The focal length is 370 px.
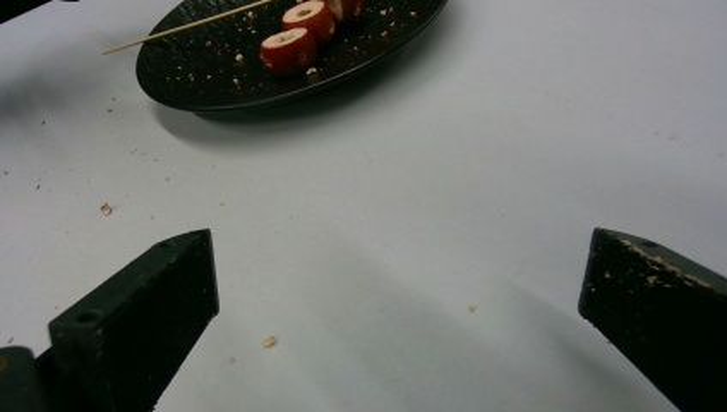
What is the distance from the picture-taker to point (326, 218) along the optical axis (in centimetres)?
15.5

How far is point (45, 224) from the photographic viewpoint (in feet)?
0.639

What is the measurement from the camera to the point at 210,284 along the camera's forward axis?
0.282ft

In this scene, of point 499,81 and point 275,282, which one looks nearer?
point 275,282

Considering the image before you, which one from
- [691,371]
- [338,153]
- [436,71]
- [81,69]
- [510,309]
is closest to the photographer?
[691,371]

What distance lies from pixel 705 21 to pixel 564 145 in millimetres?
102

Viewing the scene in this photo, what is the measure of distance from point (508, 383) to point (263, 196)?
122mm

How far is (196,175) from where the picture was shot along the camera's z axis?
0.191 metres

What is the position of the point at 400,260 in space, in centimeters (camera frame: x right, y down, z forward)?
(1.4, 2.0, 13.6)

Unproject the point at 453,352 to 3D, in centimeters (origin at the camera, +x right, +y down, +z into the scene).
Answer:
(2.8, 4.5, 11.3)

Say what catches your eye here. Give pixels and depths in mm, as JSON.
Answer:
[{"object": "thin wooden skewer", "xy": [184, 28], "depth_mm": 264}, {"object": "round black plate", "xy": [198, 81], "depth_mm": 219}]

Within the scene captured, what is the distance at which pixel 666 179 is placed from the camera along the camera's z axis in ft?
0.432

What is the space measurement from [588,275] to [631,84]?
0.123 m

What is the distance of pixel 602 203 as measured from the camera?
0.132 m

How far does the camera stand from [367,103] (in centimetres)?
19.6

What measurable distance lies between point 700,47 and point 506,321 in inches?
6.24

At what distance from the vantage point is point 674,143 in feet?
0.458

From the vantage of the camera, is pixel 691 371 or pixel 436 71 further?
pixel 436 71
